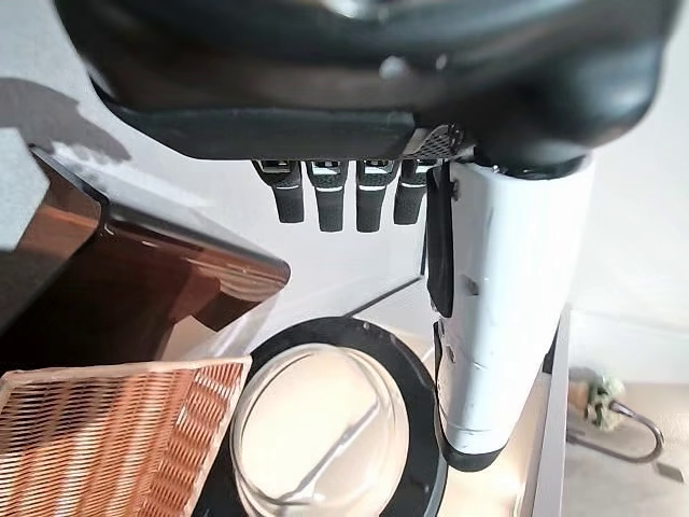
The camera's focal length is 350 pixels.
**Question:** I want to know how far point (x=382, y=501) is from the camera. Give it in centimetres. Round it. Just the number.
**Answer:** 43

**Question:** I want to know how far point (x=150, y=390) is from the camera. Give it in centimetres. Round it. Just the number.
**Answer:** 42

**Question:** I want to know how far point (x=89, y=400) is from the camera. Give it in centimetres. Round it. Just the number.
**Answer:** 36

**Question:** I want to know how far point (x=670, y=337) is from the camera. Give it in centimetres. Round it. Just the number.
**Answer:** 105

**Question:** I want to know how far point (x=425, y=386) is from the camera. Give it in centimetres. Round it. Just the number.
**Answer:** 53

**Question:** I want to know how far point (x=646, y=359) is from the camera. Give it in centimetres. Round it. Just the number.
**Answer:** 111

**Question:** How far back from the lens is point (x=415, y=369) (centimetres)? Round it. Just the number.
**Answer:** 56

